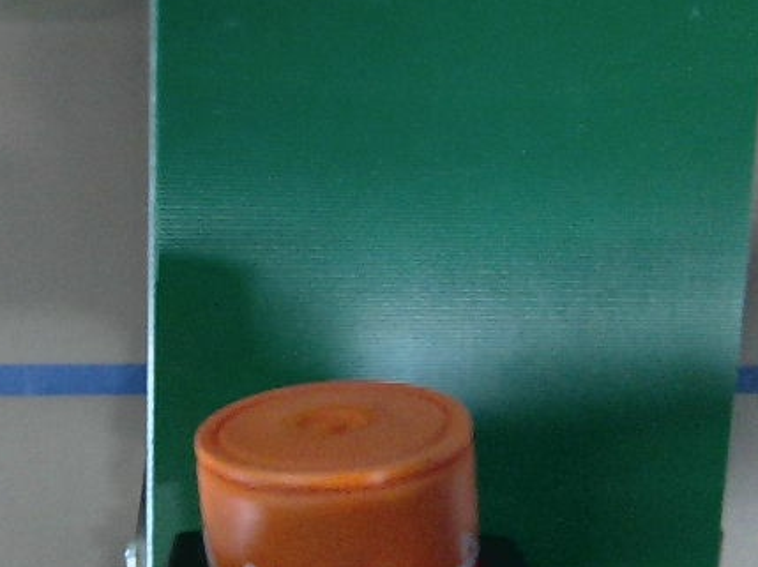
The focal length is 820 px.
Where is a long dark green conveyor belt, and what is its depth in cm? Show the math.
Position in the image: (456, 108)
Edges: (153, 263), (743, 270)
Span in the image = √((743 − 153)² + (270 − 263)²) = 590 px
Physical span ≈ 14.6 cm
Distance from the camera = focal length × physical span / span in the image = 820 × 14.6 / 590 = 20.3 cm
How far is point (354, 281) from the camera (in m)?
0.19
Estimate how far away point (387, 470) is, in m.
0.12
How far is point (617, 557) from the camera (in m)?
0.21
